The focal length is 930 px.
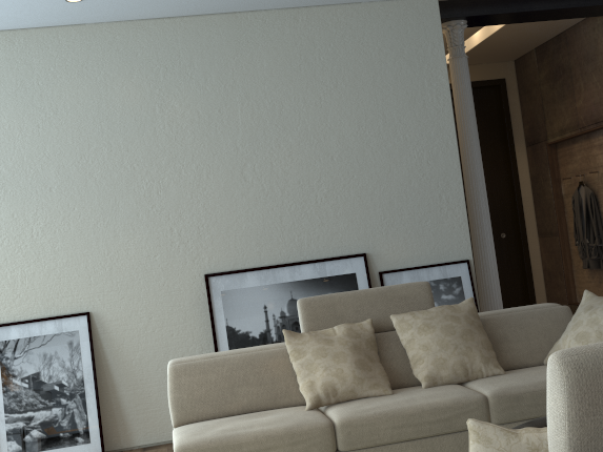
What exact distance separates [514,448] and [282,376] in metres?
3.16

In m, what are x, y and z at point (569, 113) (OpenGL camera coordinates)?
(2.62, 1.11, -9.01)

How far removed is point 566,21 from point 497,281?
2704mm

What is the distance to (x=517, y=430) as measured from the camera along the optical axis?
200 cm

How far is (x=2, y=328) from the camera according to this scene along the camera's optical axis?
644 cm

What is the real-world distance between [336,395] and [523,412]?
0.96 m

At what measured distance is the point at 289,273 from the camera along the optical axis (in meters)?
6.74

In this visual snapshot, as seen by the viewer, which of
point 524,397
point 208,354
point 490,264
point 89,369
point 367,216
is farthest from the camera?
point 490,264

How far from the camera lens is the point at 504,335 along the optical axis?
529 centimetres

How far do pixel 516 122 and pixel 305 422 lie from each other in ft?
21.1

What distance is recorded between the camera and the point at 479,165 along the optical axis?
7457mm

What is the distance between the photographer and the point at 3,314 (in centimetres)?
646

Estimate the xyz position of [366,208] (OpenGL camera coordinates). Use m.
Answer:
(0.48, 0.13, -6.87)

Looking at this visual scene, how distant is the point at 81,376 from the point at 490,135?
5.58m

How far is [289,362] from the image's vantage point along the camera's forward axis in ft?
16.8

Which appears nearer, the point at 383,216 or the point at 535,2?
the point at 383,216

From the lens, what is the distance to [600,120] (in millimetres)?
8413

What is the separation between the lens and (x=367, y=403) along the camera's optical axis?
15.7 ft

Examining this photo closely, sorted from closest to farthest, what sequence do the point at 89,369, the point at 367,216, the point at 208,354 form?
the point at 208,354
the point at 89,369
the point at 367,216

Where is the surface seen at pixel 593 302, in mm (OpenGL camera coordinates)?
(1632, -427, -5157)

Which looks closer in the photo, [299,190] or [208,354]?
[208,354]

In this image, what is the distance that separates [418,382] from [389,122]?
7.96 feet

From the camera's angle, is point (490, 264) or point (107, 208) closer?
point (107, 208)
